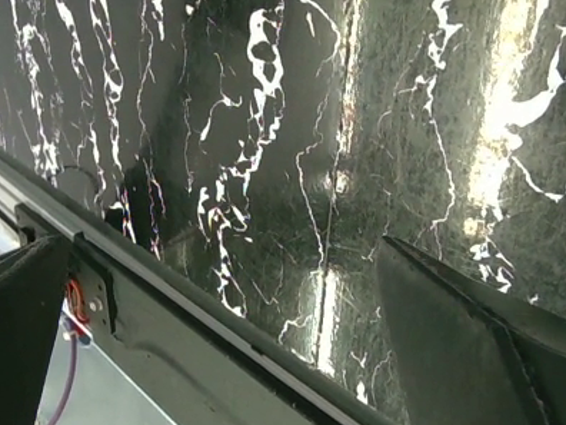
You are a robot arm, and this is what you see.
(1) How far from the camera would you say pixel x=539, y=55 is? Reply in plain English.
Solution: The distance from the camera to pixel x=539, y=55 is 20.0 centimeters.
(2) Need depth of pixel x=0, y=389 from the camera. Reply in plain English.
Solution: From where the picture was taken, pixel x=0, y=389 is about 10.3 centimeters away.
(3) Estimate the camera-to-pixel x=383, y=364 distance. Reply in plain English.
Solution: Relative to the camera, pixel x=383, y=364 sits at a depth of 30.5 centimeters.
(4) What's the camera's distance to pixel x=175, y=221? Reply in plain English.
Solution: The distance between the lens and pixel x=175, y=221 is 40.3 centimeters.
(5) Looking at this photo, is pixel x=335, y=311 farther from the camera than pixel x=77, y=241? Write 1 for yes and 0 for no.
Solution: 0
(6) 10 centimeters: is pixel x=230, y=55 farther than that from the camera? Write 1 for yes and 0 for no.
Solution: 1
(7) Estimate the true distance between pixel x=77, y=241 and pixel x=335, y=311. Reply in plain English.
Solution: As the crow flies, pixel x=77, y=241 to pixel x=335, y=311 is 31.8 centimeters.
